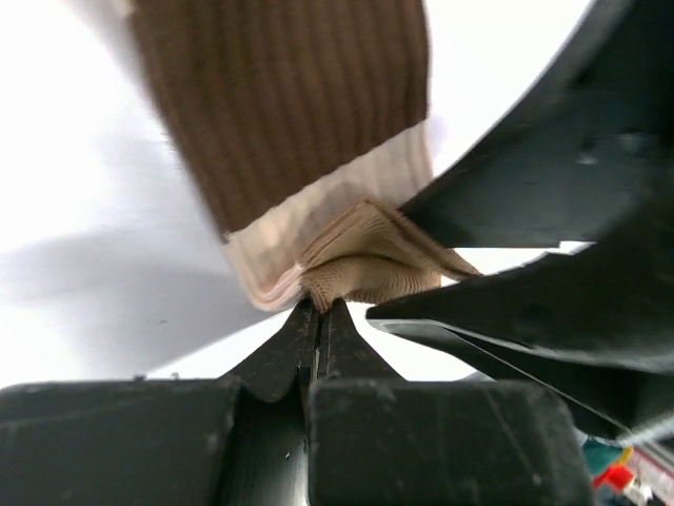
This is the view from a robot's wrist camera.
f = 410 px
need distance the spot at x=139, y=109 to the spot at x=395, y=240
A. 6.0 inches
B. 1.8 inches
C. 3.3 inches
C
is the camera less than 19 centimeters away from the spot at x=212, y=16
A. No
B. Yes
B
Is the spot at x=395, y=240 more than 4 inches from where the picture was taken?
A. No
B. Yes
B
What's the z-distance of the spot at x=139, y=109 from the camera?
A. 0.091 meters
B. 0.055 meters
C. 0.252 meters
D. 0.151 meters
A
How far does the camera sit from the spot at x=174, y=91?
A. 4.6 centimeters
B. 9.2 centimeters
B
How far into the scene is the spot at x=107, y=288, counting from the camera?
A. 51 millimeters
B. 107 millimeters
B
